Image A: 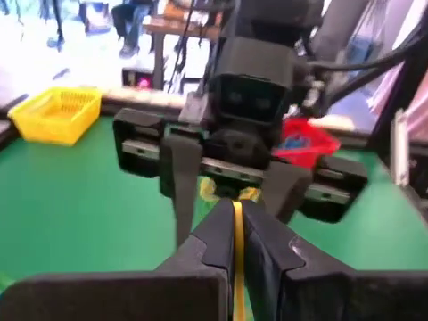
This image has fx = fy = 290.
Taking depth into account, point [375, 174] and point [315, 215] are 41.8 cm apart.
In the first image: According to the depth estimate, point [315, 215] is 22.6 cm from the camera.
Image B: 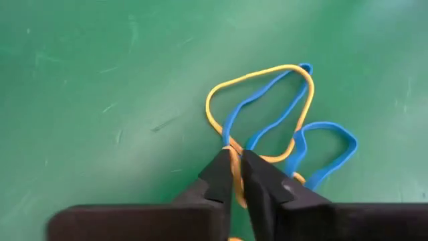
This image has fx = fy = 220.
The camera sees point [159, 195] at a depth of 11.2 cm.
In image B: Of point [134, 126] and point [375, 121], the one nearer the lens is point [134, 126].
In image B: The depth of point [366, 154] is 14.4 cm.
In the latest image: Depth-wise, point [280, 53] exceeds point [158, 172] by 3.3 cm.
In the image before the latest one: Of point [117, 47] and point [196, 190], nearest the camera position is point [196, 190].
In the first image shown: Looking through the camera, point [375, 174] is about 57.0 cm away.
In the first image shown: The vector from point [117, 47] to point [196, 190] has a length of 421.9 cm.
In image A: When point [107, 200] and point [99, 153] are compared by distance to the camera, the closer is point [107, 200].
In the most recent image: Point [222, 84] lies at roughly 13.3 cm from the camera.
